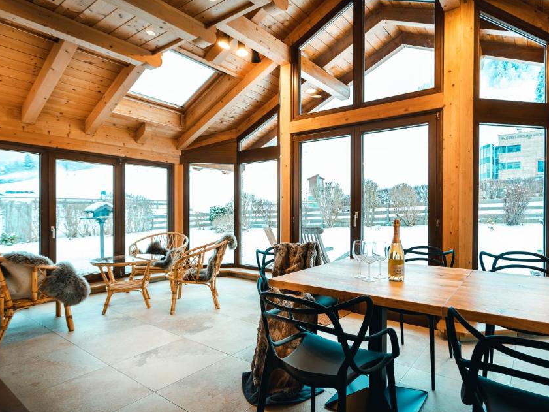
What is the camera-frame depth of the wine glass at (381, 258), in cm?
197.0
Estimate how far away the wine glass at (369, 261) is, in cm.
198.7
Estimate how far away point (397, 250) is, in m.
1.876
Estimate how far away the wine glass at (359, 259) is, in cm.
202.9
